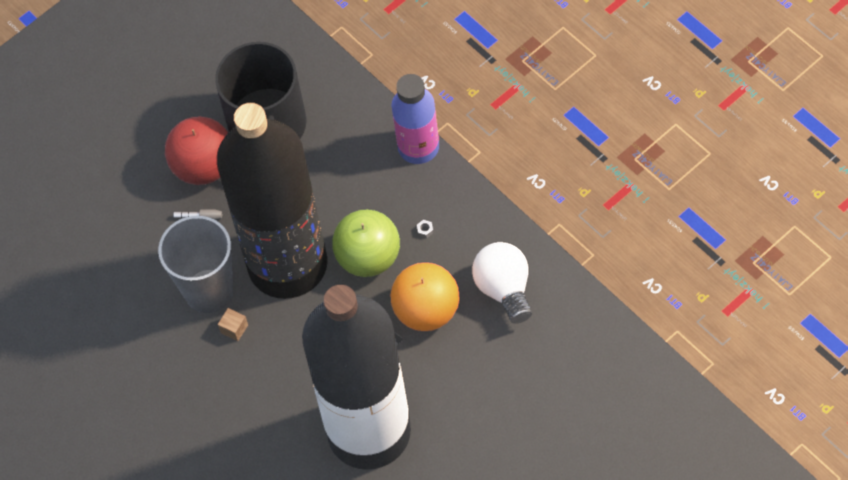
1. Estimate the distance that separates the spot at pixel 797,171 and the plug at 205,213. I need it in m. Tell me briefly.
About 1.19 m, straight-line.
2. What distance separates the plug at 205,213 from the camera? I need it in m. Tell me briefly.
Somewhere near 2.55 m.
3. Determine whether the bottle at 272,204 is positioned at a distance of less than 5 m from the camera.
yes
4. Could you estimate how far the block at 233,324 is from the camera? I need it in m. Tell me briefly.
That's 2.47 m.
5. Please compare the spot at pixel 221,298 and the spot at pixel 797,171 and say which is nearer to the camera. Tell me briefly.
Closer: the spot at pixel 221,298
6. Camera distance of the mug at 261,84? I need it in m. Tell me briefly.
Somewhere near 2.62 m.
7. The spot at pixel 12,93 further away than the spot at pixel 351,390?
yes
